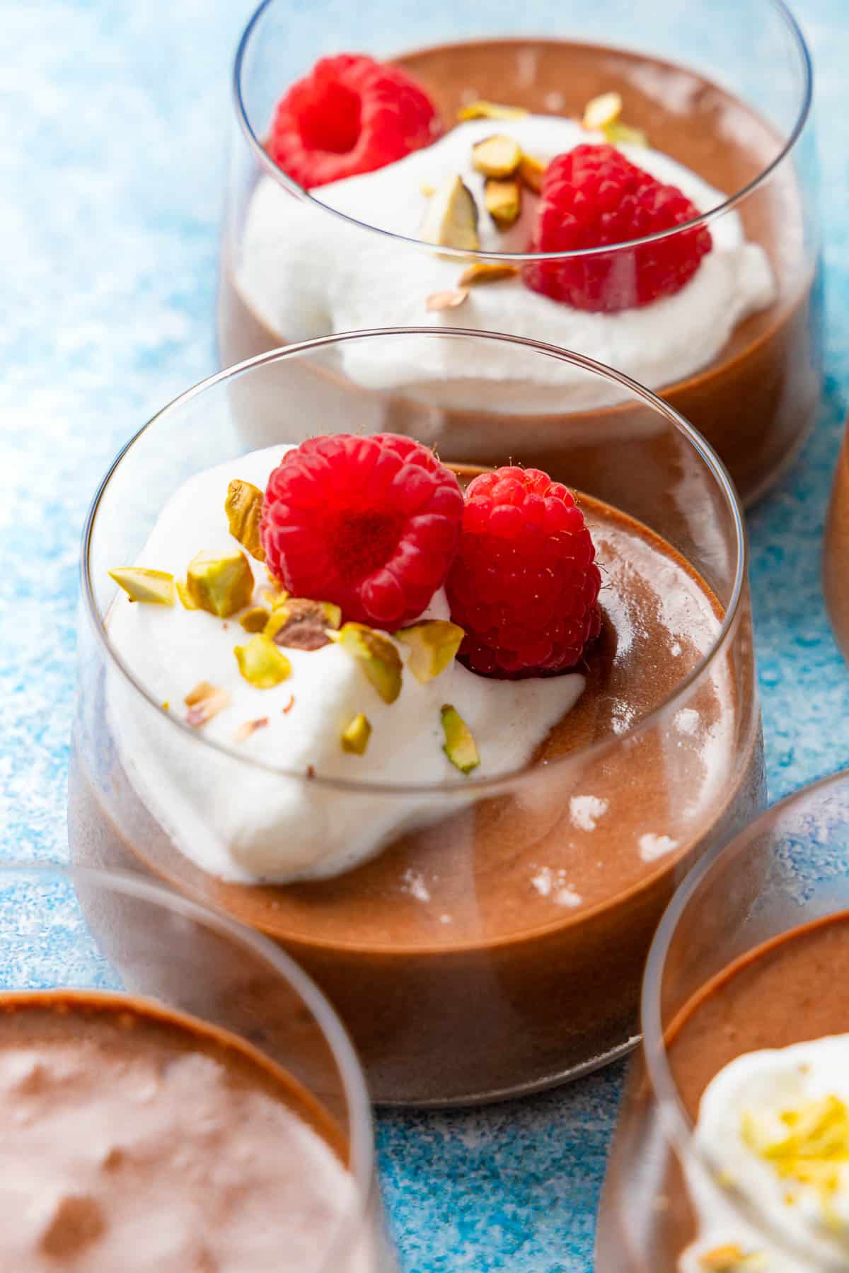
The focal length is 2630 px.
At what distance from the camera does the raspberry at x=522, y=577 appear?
28.6cm
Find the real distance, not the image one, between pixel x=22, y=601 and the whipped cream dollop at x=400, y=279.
7.0cm
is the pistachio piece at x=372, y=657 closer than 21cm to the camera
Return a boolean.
false
